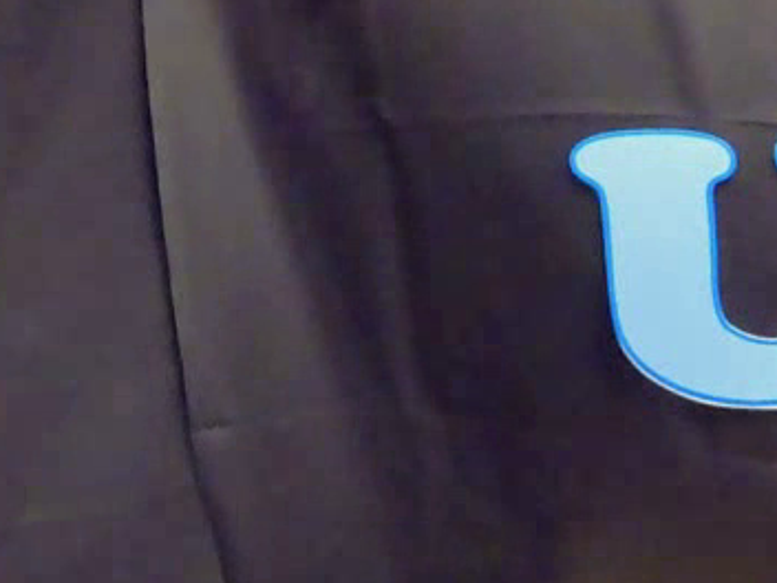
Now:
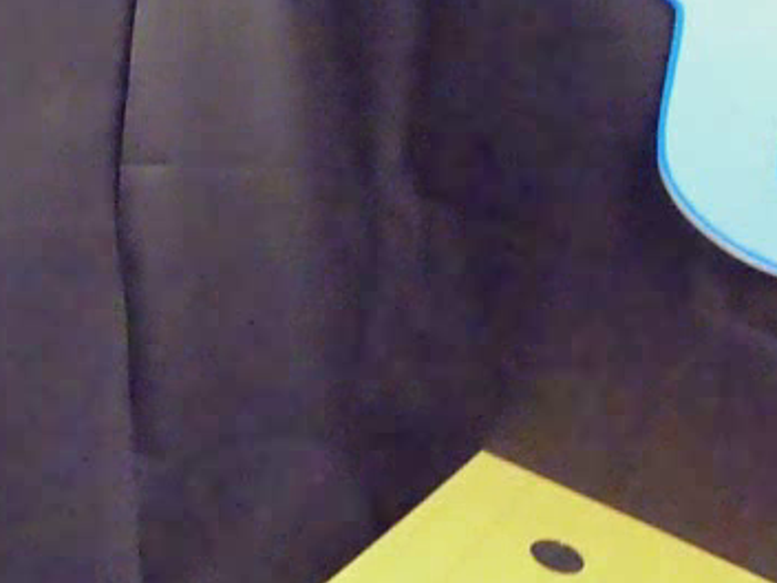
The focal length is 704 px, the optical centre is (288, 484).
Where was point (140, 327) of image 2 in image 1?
[233, 560]
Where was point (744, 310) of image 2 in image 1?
[723, 443]
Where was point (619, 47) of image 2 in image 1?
[562, 240]
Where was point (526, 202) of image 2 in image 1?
[521, 399]
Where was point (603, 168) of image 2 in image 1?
[577, 354]
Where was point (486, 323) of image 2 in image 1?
[515, 506]
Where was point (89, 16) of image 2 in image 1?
[136, 307]
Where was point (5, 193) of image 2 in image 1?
[105, 467]
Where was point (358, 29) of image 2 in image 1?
[351, 276]
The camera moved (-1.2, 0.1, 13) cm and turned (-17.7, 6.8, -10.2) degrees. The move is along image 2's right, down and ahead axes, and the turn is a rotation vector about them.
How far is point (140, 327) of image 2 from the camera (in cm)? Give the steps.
In image 1: (233, 560)
Lens distortion: too large to triangulate
Estimated depth ≈ 60.6 cm
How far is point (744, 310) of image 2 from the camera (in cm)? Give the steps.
In image 1: (723, 443)
Lens distortion: too large to triangulate
Estimated depth ≈ 48.7 cm
